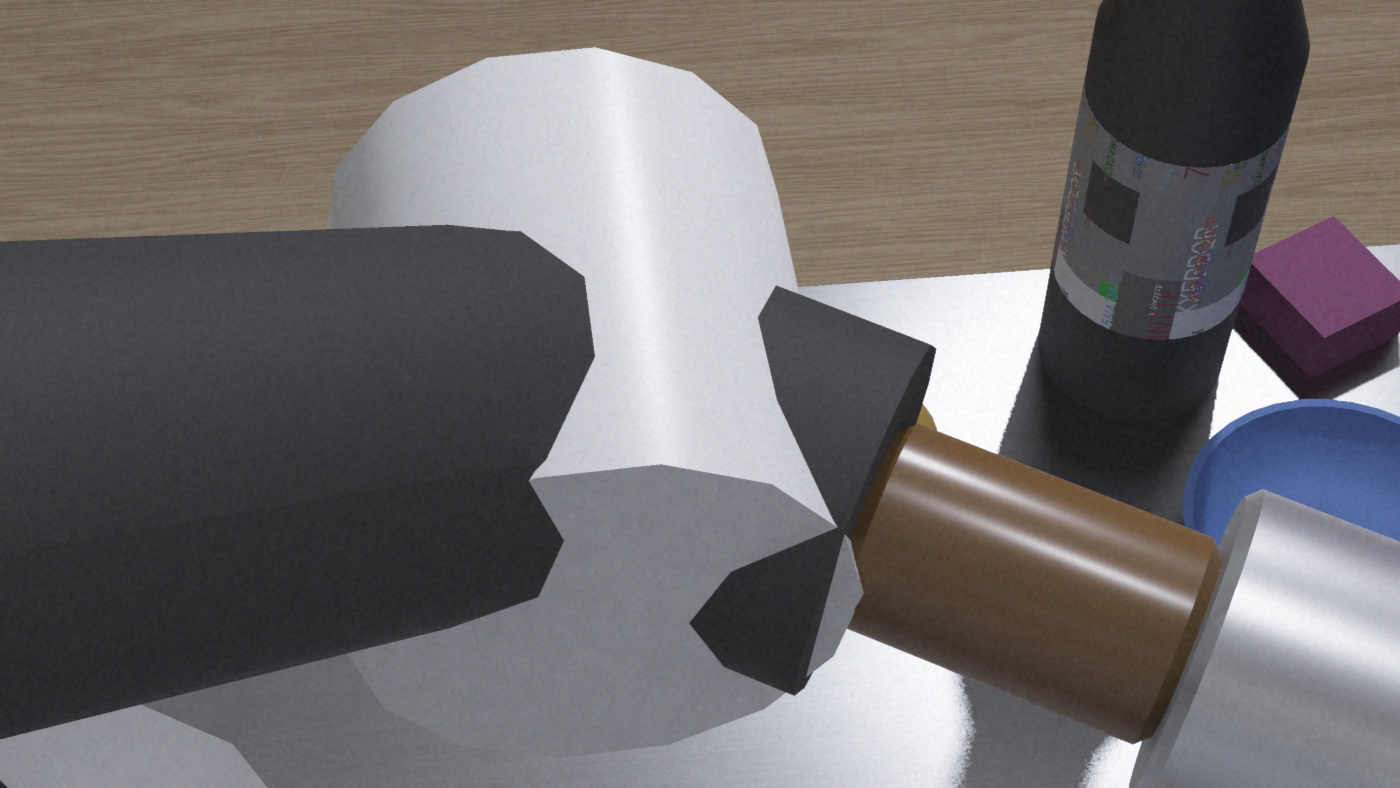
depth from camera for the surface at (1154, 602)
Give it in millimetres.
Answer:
496 mm.
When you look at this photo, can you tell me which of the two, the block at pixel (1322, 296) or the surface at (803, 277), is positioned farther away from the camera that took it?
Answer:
The surface at (803, 277).
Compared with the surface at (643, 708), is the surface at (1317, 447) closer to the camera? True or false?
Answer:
False.
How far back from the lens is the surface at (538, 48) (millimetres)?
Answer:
1903 mm.
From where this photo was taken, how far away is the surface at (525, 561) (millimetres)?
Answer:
473 mm.
